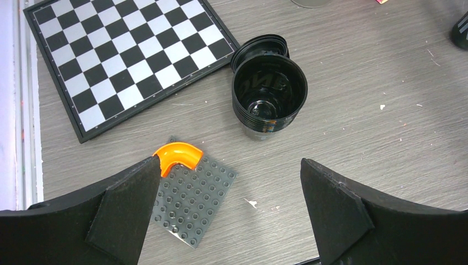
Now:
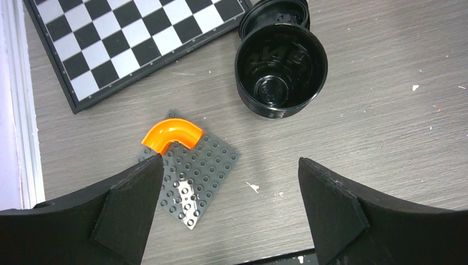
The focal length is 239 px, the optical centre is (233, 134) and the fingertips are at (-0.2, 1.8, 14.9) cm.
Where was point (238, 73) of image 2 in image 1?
[235, 93]
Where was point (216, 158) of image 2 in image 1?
[215, 177]
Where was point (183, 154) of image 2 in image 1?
[184, 175]
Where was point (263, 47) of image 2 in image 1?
[253, 75]
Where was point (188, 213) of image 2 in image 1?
[190, 232]
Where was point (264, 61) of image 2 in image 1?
[253, 88]
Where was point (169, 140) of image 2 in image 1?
[171, 162]
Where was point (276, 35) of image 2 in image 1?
[263, 64]
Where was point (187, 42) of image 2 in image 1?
[186, 77]
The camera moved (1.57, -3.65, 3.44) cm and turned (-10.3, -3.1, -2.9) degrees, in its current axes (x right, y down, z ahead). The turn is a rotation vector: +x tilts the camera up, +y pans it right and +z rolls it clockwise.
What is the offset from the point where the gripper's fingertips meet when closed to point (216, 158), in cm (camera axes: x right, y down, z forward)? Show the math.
In image 1: (215, 177)
Lens distortion: small
With the camera's turn undone = (215, 177) rotated by (10.3, 3.1, 2.9) degrees = (227, 133)
Shift in y = 133 - 158 = -25 px
Pixels from centre = 133 - 134 = -1 px
Depth = (focal length * move down - pixels from centre * move ahead) / shift = (239 * (-3.65) - (-1) * 3.44) / (-25) = (-872.35 - (-3.44)) / (-25) = -868.91 / (-25) = 34.8 cm
Right of the camera ≈ -2.6 cm
Down from the camera ≈ 3.6 cm
From the fingertips = (right, down, depth) - fingertips = (-2.6, 3.6, 34.8) - (-0.2, 1.8, 14.9) = (-2.4, 1.8, 19.9) cm
Between the fingers? no
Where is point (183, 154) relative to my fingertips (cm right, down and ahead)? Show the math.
In image 1: (184, 175)
Lens distortion: small
With the camera's turn undone = (184, 175) rotated by (10.3, 3.1, 2.9) degrees = (197, 129)
Shift in y = 129 - 154 = -25 px
Pixels from centre = 129 - 134 = -5 px
Depth = (focal length * move down - pixels from centre * move ahead) / shift = (239 * (-3.65) - (-5) * 3.44) / (-25) = (-872.35 - (-17.2)) / (-25) = -855.15 / (-25) = 34.2 cm
Right of the camera = (x - centre x) * depth / focal length = (183 - 233) * 34.2 / 239 = -7.2 cm
Down from the camera = (y - centre y) * depth / focal length = (154 - 134) * 34.2 / 239 = 2.9 cm
From the fingertips = (right, down, depth) - fingertips = (-7.2, 2.9, 34.2) - (-0.2, 1.8, 14.9) = (-7.0, 1.1, 19.3) cm
Between the fingers? no
